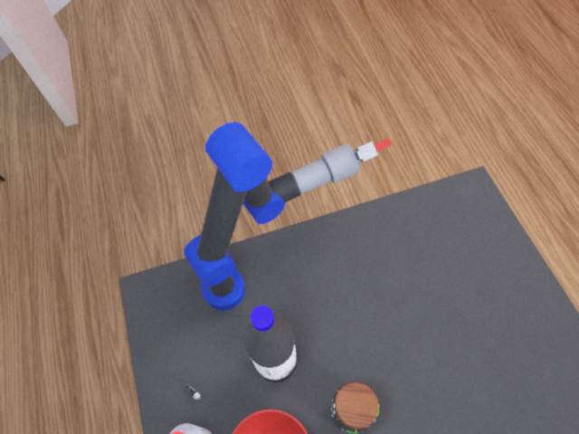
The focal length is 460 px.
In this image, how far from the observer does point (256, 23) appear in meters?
2.49

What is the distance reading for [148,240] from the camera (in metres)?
1.89

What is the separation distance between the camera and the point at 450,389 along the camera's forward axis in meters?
0.83

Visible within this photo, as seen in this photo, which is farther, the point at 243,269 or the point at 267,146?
the point at 267,146

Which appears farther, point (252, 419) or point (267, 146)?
point (267, 146)

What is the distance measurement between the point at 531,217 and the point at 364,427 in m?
1.49

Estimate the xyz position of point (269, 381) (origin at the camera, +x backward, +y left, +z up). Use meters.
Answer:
(-0.836, 0.037, -0.300)

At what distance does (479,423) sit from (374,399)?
0.22m

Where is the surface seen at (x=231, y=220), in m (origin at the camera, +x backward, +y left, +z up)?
(-0.679, 0.087, -0.005)

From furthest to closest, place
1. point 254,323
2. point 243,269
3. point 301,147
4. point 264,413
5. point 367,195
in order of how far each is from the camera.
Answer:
point 301,147
point 367,195
point 243,269
point 264,413
point 254,323

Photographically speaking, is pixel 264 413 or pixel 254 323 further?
pixel 264 413

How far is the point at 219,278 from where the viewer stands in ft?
2.58

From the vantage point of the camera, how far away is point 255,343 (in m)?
0.66

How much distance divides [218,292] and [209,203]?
0.25m

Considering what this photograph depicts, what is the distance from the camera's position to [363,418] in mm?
713

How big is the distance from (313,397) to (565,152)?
1778 millimetres

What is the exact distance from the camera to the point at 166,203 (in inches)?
77.35

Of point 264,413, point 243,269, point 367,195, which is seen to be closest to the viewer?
point 264,413

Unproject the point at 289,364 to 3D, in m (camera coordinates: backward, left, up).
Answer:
(-0.759, -0.001, -0.245)

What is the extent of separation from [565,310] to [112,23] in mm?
2556

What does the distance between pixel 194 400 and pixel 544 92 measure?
2147mm

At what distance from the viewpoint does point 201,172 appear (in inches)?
80.16

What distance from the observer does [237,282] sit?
902 mm
